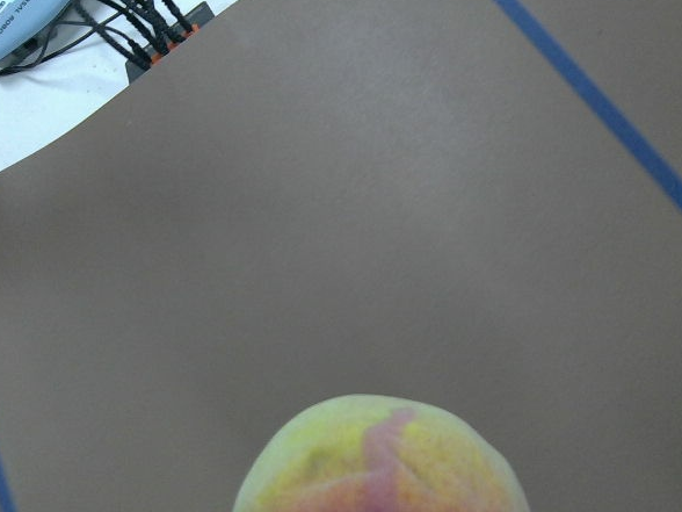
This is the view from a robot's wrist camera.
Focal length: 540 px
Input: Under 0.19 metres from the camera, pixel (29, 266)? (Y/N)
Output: N
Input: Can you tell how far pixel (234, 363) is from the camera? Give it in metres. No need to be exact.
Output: 0.30 metres
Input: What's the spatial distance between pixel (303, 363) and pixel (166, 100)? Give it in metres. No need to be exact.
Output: 0.20 metres
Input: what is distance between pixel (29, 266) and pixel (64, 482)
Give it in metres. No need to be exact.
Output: 0.14 metres
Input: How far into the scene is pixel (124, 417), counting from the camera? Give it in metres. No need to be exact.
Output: 0.31 metres
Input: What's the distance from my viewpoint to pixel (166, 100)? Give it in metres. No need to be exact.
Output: 0.35 metres
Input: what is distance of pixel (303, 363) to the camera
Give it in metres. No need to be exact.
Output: 0.30 metres
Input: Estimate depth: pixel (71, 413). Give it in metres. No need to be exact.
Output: 0.32 metres
